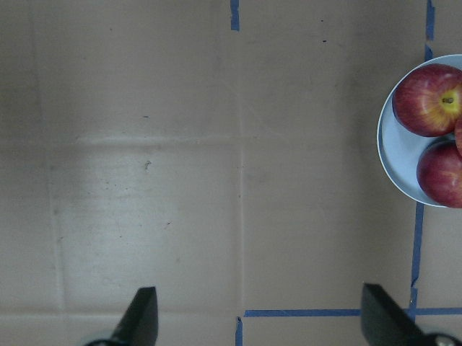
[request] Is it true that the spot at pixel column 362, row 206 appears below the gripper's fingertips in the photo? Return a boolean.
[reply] False.
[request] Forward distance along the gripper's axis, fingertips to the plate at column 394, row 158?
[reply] 10.6 inches more.
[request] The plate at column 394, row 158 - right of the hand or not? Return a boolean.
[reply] True
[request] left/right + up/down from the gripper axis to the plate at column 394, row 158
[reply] You'd move 7.5 inches to the right and 1.9 inches up.
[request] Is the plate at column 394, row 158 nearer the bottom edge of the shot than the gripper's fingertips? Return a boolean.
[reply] False.
